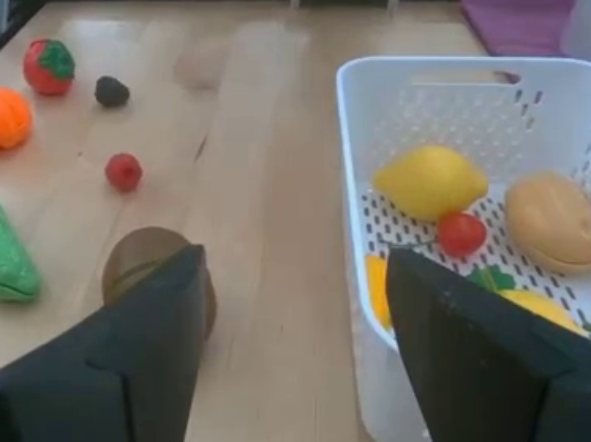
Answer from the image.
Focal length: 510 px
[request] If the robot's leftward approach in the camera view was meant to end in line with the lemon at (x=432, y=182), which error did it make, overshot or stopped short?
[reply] overshot
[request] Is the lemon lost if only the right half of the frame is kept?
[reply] no
